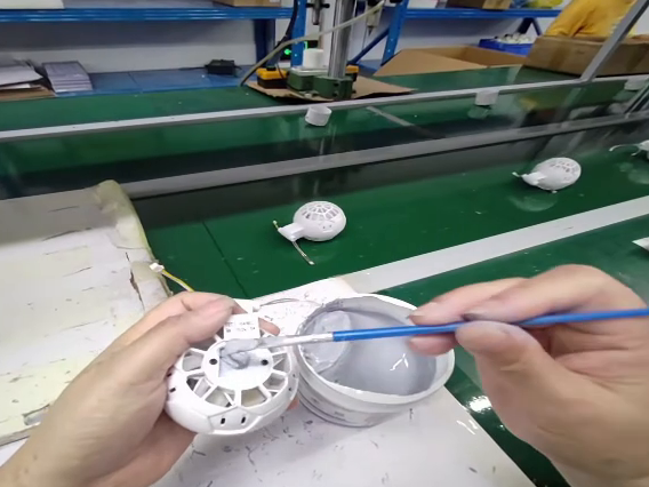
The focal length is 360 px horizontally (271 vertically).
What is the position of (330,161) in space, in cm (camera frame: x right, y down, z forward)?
(0.6, -19.4, 68.0)

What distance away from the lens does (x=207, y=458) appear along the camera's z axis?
8.72 inches

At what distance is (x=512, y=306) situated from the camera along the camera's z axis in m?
0.118

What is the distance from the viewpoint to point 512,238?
49.3 centimetres

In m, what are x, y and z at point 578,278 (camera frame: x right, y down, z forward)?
(0.082, 0.016, 0.125)

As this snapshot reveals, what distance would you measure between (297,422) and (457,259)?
11.95 inches

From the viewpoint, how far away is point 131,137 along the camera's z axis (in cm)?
184.8

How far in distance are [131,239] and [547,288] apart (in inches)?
14.83

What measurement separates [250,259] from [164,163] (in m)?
1.850

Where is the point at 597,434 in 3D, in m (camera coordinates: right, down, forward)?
(0.088, 0.083, 0.118)

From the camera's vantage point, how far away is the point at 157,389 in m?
0.126

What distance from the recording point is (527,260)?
0.456m

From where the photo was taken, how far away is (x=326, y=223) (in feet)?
1.430

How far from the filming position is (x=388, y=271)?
41.9 cm

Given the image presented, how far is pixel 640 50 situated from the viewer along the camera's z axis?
55.43 inches

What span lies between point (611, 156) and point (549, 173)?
328 mm

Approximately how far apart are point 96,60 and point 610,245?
263.9cm
